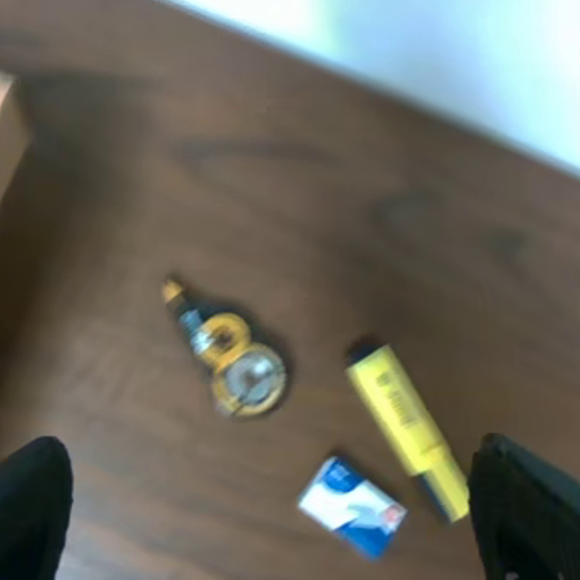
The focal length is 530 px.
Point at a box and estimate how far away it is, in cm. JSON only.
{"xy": [343, 500], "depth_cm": 29.8}
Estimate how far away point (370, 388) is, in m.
0.320
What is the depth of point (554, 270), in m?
0.376
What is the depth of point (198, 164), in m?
0.345
